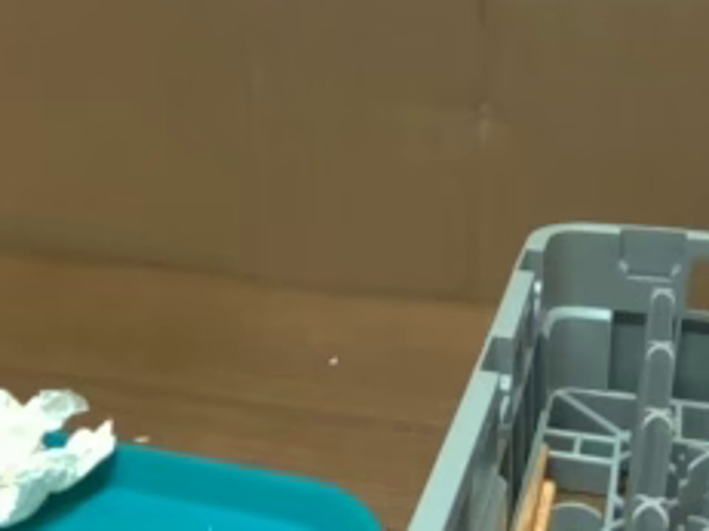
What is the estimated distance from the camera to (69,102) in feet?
2.26

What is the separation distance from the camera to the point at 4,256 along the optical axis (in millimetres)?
739

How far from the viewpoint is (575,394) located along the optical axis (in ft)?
1.58

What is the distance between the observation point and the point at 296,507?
1.368 ft

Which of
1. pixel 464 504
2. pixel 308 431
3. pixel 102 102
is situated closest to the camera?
pixel 464 504

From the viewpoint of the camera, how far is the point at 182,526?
1.374 feet

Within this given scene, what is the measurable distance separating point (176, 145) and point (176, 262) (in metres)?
0.09

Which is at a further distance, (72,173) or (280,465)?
(72,173)

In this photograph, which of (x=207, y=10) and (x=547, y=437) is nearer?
(x=547, y=437)

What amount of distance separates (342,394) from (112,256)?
26.8cm

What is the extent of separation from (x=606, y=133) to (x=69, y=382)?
1.101 feet

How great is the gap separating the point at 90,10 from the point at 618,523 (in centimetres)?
46.8

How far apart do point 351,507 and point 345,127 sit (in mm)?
291

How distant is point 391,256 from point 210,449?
8.55 inches

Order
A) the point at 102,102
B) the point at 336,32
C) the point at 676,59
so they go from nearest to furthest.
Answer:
the point at 676,59, the point at 336,32, the point at 102,102

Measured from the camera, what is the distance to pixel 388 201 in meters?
0.64

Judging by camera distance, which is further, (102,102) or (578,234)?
(102,102)

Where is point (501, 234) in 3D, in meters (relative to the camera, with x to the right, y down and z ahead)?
(0.091, -0.018, 0.623)

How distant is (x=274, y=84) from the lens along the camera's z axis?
633mm

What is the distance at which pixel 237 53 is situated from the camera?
634 mm

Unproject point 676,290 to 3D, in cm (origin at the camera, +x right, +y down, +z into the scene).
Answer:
(14.9, 1.2, 46.6)

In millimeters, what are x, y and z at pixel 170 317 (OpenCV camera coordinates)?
(-117, 34, 630)

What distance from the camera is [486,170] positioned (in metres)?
0.61
